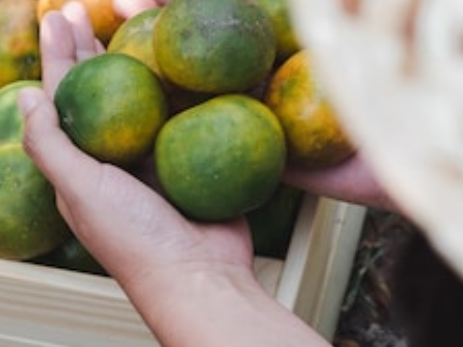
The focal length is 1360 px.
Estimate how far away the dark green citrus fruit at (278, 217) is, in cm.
237.9
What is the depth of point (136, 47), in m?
2.314
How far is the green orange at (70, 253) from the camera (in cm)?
237.9
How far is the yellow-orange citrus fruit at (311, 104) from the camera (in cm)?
222.5
